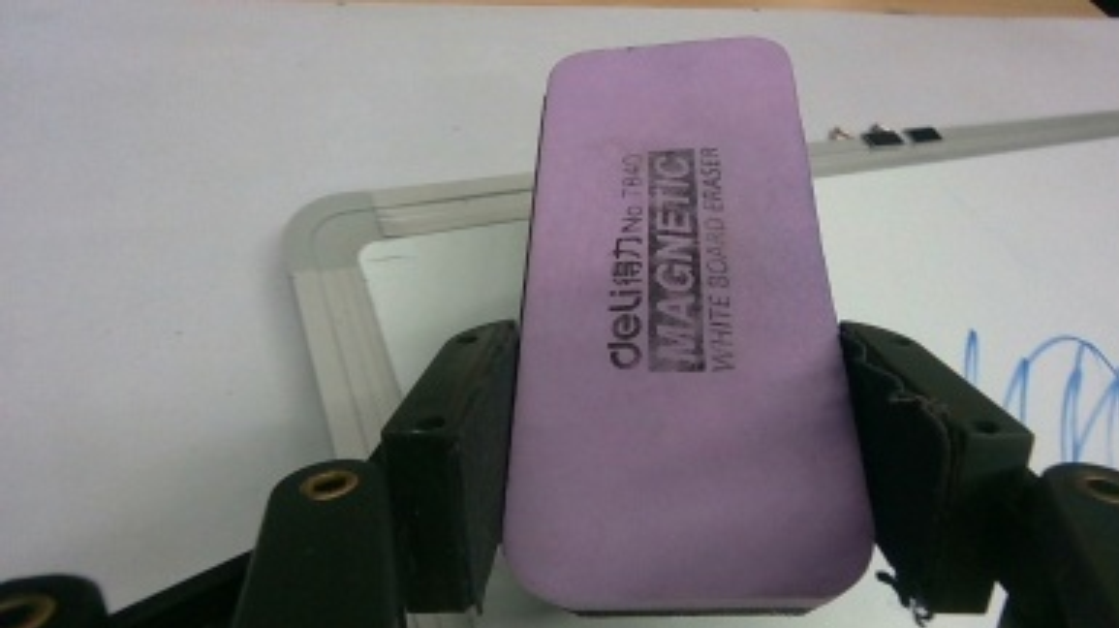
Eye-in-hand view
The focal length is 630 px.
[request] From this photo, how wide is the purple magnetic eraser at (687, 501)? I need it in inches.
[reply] 1.8
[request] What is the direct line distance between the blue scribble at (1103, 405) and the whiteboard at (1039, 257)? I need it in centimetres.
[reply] 6.7
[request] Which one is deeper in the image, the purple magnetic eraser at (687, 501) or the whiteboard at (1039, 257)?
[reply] whiteboard
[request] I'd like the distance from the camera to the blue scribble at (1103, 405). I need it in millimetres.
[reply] 212
